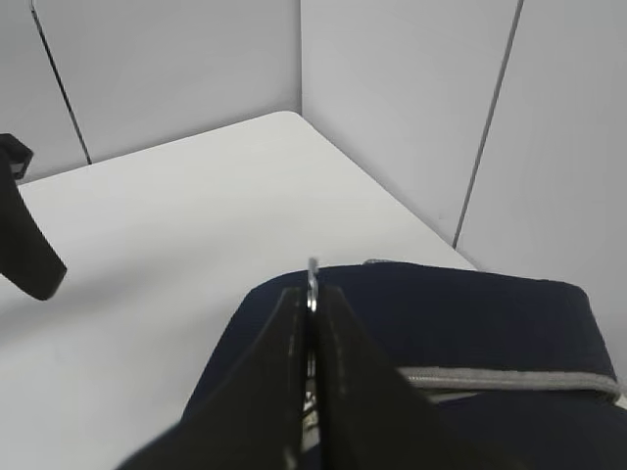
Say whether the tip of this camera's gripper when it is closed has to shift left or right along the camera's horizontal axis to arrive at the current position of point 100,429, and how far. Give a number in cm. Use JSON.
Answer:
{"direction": "left", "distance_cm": 18.2}

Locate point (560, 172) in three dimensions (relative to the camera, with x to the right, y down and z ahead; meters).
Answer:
(0.213, -0.039, 0.421)

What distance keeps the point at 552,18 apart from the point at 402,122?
0.765 ft

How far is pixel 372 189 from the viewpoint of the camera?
2.168 feet

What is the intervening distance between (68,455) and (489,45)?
50.8 centimetres

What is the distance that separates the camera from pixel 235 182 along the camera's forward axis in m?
0.679

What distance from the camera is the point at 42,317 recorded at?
19.72 inches

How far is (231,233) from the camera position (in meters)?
0.598

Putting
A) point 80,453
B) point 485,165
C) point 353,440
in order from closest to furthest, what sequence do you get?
point 353,440 < point 80,453 < point 485,165

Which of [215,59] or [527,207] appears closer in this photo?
[527,207]

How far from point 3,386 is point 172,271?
188 millimetres

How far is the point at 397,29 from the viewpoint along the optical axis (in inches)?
21.79

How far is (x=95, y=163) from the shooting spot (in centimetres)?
72.0

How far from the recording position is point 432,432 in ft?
0.206

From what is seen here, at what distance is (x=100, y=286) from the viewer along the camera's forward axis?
0.534 m

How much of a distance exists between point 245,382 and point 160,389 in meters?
0.406

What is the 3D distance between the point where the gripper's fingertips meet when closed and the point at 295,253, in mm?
450

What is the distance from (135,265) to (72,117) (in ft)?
0.831

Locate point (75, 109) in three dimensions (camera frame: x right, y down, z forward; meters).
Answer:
(-0.326, -0.147, 0.658)

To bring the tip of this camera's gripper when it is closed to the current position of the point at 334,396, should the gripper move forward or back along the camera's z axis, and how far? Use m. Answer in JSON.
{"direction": "back", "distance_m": 0.048}

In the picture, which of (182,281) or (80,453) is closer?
(80,453)

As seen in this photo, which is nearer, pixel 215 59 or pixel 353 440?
pixel 353 440

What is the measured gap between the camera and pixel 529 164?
1.465ft

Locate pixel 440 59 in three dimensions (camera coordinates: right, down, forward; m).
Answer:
(0.130, -0.166, 0.506)

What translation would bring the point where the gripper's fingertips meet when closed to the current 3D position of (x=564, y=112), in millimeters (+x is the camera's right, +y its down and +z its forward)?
(206, -112, 279)

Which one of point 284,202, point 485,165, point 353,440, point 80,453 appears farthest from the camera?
point 284,202

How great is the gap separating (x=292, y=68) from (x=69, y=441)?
0.614m
